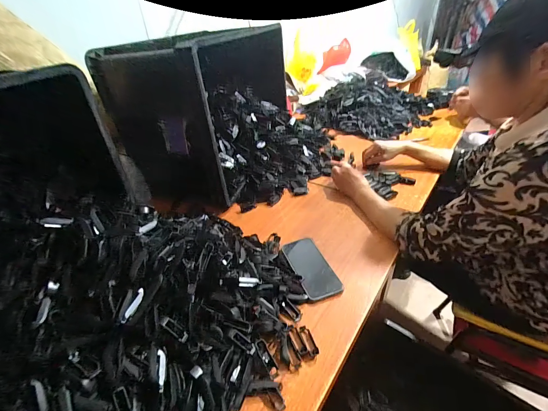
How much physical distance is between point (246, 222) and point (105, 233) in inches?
14.18

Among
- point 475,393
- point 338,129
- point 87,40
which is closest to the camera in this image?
point 475,393

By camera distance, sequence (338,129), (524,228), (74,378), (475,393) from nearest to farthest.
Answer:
(74,378) → (524,228) → (475,393) → (338,129)

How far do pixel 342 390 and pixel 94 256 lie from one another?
2.437 ft

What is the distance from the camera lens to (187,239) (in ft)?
1.66

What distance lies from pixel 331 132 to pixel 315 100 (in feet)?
1.14

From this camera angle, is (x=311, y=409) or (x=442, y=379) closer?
(x=311, y=409)

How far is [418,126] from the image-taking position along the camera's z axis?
4.053 ft

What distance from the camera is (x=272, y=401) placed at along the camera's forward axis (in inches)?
16.26

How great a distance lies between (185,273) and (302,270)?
0.24 m

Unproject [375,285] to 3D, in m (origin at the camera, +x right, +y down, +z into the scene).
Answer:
(0.201, 0.158, 0.566)

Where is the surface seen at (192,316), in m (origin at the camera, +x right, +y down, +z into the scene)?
(-0.132, 0.179, 0.460)

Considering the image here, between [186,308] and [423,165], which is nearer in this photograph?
[186,308]

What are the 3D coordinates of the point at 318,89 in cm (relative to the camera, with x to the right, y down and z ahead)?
(24.3, -63.4, 156.2)

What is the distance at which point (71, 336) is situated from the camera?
1.295ft

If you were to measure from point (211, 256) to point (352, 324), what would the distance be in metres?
0.28

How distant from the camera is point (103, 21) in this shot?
93.8 cm

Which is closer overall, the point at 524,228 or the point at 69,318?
the point at 69,318

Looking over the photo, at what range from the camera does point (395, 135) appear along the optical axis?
1.17 m

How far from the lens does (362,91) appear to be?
128.1 centimetres

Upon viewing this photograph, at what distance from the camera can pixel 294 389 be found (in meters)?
0.43

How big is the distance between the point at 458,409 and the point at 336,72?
5.352 ft

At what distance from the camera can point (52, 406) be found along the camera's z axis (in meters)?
0.34
